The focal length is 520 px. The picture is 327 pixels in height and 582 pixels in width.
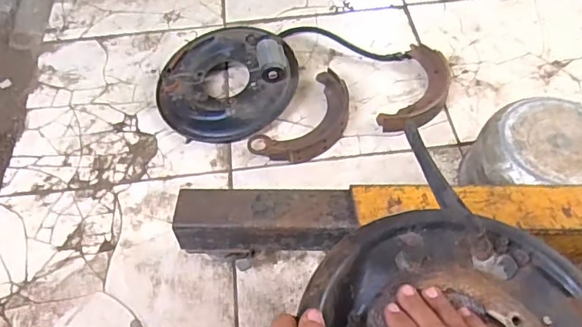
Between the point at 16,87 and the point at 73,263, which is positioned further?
the point at 16,87

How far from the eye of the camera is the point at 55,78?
1.050 meters

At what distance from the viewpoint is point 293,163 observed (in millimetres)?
904

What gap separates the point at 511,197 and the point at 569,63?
1.645ft

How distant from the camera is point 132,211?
0.864 m

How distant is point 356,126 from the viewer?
944 millimetres

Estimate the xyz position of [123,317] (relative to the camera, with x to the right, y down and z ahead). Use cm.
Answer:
(-24.2, 22.2, 75.4)

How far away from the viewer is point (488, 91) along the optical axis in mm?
977

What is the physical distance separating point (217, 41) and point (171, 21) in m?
0.183

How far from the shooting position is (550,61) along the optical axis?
3.343 feet

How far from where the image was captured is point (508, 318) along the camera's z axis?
433 millimetres

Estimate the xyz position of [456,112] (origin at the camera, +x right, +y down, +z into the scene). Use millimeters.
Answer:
(301, -93, 952)

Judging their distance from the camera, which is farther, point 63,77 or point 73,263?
point 63,77

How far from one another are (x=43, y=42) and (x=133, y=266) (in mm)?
586

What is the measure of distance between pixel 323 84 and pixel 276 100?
10.6cm

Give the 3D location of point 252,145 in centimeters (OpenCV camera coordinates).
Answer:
(-6.7, -3.1, 91.0)

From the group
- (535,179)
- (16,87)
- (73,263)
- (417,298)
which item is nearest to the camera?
(417,298)

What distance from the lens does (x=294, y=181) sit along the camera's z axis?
87.8 centimetres

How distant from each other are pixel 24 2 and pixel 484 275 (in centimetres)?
116.4

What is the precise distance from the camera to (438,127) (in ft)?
3.045

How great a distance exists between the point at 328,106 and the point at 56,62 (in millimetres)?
573

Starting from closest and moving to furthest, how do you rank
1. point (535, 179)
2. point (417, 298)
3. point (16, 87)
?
point (417, 298) → point (535, 179) → point (16, 87)

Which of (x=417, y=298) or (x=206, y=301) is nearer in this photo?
(x=417, y=298)
